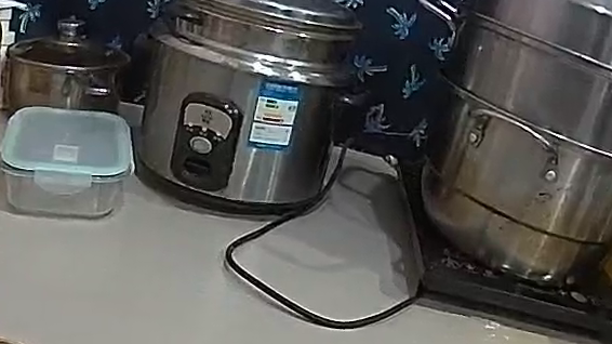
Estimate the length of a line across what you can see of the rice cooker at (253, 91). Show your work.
Actual span ≈ 24.8 cm
Edges: (150, 80), (357, 103)
Apparent span = √((357 - 150)² + (103 - 80)²) = 208 px
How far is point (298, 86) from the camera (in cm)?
71.1
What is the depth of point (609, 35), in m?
0.545
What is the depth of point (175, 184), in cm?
76.9
